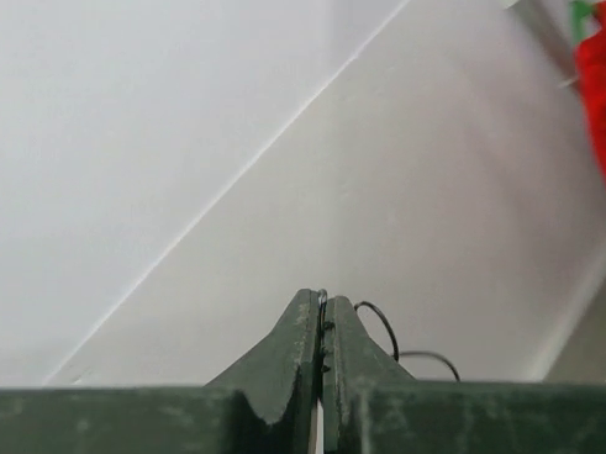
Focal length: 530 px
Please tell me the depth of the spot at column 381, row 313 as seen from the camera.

76.0 cm

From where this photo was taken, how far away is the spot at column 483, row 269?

83.2 cm

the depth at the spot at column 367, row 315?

75.4 cm

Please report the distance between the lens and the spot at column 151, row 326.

64.2 cm

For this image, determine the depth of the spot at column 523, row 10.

84.9 cm

